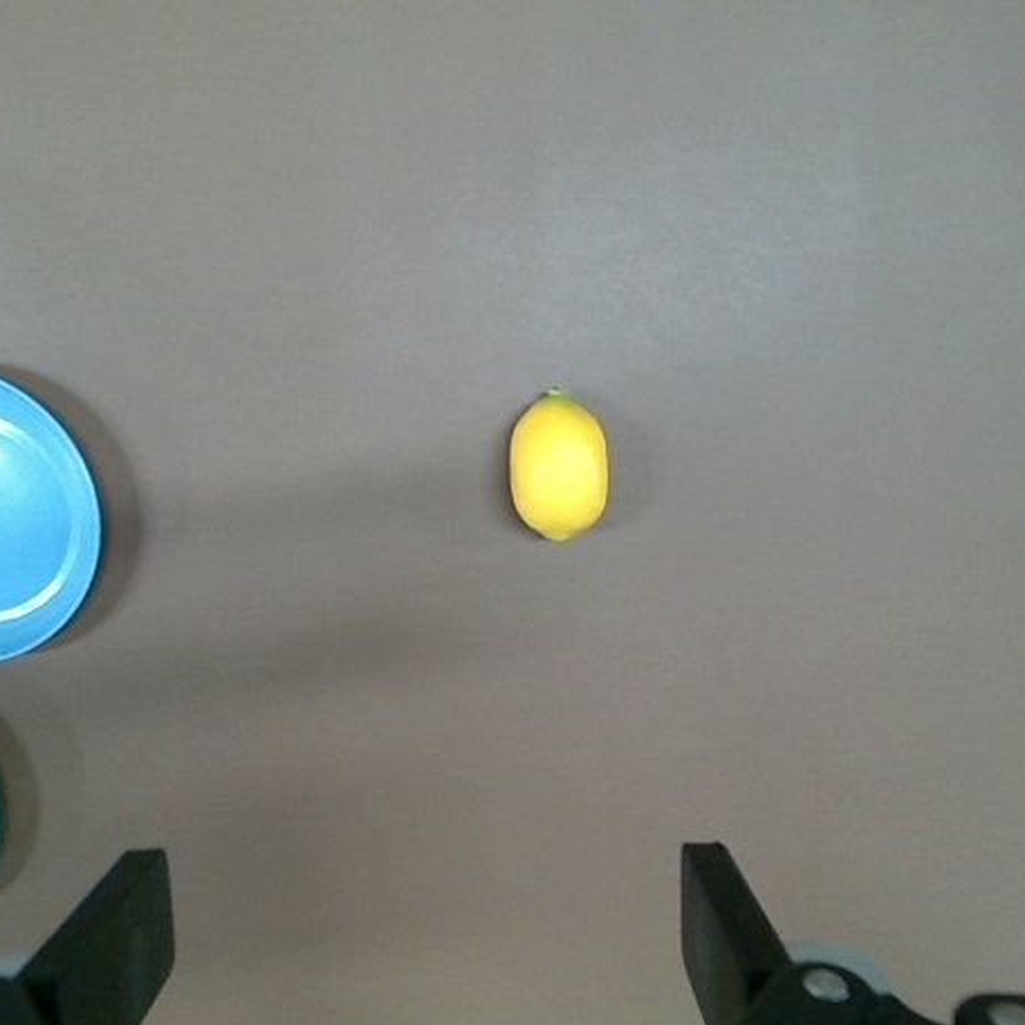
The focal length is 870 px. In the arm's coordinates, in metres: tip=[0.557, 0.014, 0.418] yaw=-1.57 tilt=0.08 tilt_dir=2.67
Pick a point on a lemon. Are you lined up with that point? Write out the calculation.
Lemon: at (557, 442)
Spot straight below the gripper: (484, 516)
Error right in the image: about 0.045 m
Error up in the image: about 0.052 m
Image right, in the arm's axes = (cos(yaw), sin(yaw)) = (cos(-1.57), sin(-1.57)) = (0.001, -1.000)
Image up, in the arm's axes = (-sin(yaw), cos(yaw)) = (1.000, 0.001)
Move = error right * image right + error up * image up = 0.045 * (0.001, -1.000) + 0.052 * (1.000, 0.001) = (0.052, -0.045) m
New position = tip + move = (0.557, 0.014) + (0.052, -0.045) = (0.609, -0.031) m
Length of the move = sqrt(0.052^2 + (-0.045)^2) = 0.069 m
Lined up (within 0.02 m)? 0.069 >= 0.02, so no
